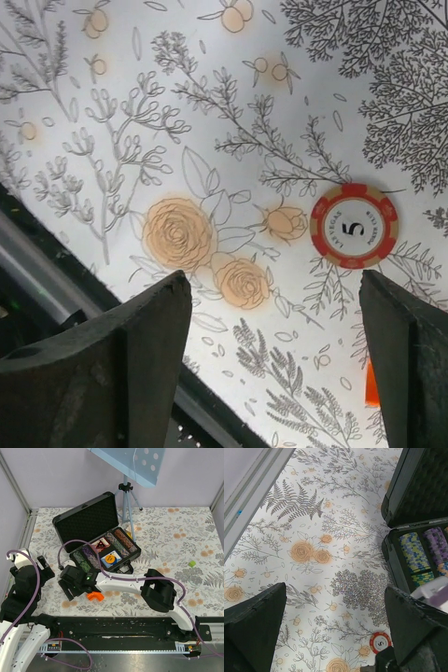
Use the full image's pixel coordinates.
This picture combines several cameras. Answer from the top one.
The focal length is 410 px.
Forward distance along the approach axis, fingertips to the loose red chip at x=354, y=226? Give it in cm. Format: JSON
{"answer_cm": 3.6}
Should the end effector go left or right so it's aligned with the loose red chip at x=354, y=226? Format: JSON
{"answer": "right"}
